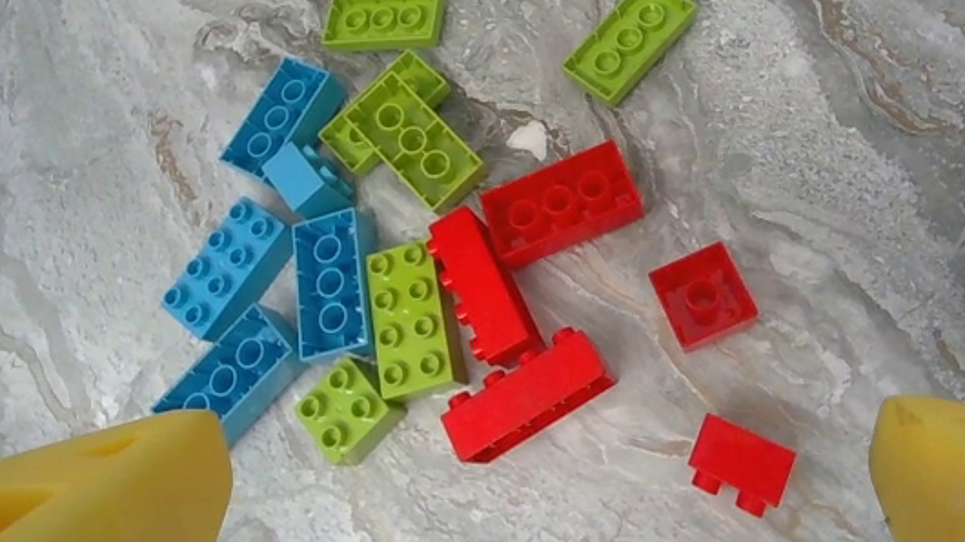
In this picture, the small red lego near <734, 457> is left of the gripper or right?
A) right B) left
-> A
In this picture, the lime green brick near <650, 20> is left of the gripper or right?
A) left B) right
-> B
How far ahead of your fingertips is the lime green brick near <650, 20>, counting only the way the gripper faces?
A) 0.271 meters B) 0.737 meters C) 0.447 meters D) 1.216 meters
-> A
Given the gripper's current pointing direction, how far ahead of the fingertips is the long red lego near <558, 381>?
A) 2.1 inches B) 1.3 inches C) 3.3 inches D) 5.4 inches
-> D
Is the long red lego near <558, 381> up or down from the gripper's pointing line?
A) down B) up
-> A
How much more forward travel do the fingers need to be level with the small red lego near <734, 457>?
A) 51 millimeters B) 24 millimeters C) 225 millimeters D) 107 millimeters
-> D
